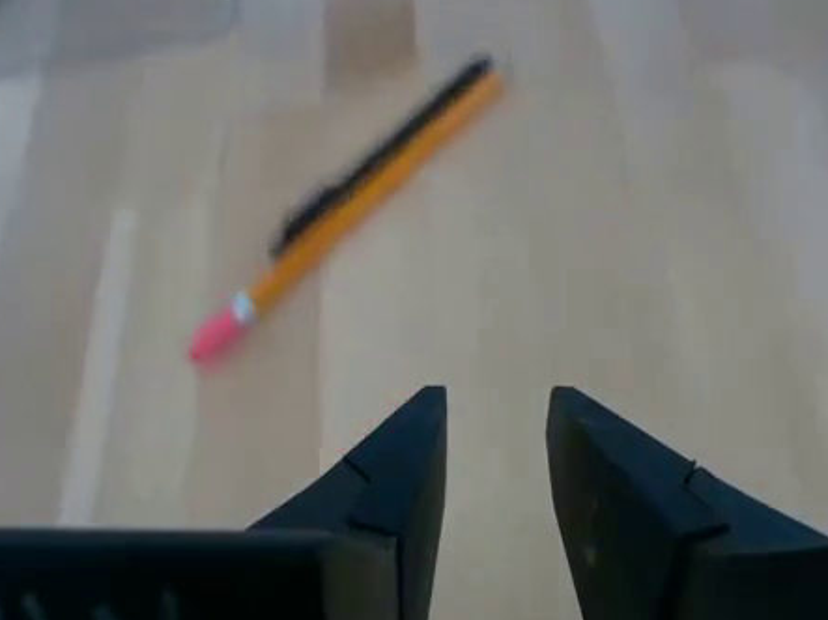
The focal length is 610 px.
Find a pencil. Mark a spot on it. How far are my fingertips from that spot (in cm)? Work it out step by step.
Where the fingertips would meet: at (500, 417), depth ~ 11.0 cm
Pencil: at (255, 303), depth ~ 24.4 cm
Ahead = object depth - fingertip depth = 24.4 - 11.0 = 13.4 cm
Right of the fingertips ~ -8.6 cm
Down from the fingertips ~ -2.2 cm
Distance = sqrt(ahead**2 + right**2 + down**2) = sqrt(13.4**2 + (-8.6)**2 + (-2.2)**2) = 16.1 cm
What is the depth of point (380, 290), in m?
0.247
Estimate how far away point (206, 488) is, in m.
0.216
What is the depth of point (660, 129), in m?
0.279
